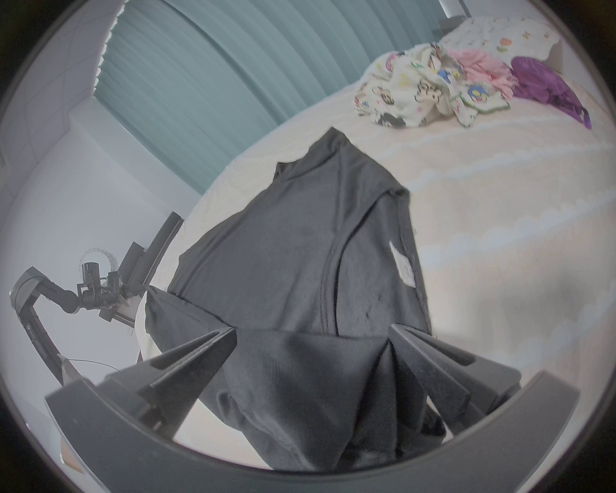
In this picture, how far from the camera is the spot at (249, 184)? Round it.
about 0.46 meters
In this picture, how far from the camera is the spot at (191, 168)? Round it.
about 1.82 meters
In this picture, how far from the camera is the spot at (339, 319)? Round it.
about 0.11 meters
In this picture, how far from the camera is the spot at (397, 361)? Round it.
about 0.08 meters
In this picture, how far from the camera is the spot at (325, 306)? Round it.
about 0.12 meters
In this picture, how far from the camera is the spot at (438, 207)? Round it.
about 0.11 meters
